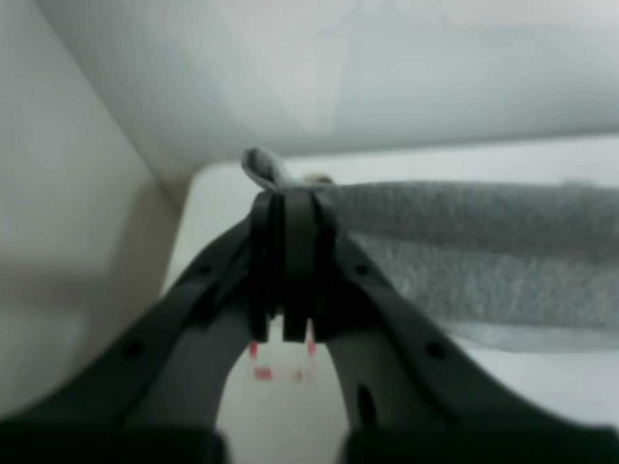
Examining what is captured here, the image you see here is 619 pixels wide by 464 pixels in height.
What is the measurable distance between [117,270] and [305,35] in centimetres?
52.5

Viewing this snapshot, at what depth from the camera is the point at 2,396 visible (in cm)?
43.8

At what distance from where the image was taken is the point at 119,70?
1.855ft

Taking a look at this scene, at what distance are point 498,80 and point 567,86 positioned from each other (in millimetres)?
106

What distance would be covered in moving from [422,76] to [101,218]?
1.941 ft

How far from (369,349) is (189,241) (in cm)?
52.9

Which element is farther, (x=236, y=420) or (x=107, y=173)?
(x=107, y=173)

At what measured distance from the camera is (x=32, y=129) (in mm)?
476

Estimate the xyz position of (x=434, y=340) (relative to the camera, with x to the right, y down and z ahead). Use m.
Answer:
(0.023, 0.020, 0.067)

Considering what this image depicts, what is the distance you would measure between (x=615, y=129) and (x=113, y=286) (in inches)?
36.47

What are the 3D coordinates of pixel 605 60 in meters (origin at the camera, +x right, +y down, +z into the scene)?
(0.427, -0.249, 0.527)

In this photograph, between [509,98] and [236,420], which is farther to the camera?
[509,98]

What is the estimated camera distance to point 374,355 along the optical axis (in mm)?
73

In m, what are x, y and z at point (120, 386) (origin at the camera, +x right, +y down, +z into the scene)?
(-0.030, 0.024, 0.053)

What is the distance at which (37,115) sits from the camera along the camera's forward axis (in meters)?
0.482

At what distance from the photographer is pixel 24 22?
460 millimetres

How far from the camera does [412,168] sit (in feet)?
1.920

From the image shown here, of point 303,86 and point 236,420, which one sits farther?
point 303,86

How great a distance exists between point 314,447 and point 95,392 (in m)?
0.387

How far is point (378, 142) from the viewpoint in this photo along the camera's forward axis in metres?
0.662

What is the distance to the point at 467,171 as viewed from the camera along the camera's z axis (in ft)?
1.847
